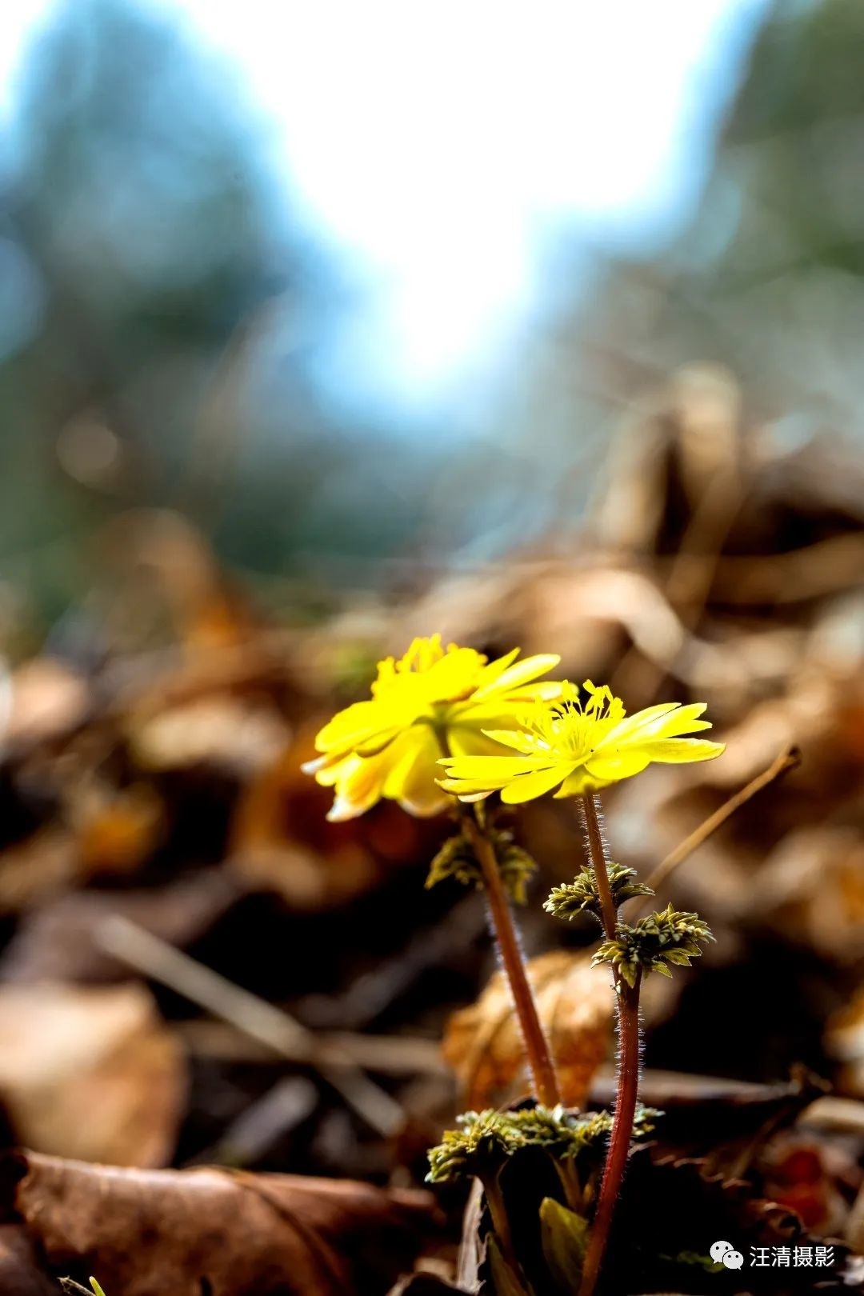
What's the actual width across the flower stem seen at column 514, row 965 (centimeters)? 0.3 cm
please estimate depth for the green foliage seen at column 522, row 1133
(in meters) 0.185 m
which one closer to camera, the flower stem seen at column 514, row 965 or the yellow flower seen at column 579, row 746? the yellow flower
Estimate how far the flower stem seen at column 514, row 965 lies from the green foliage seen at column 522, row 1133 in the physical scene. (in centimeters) 2.5 cm
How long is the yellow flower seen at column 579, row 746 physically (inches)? 1.3 in
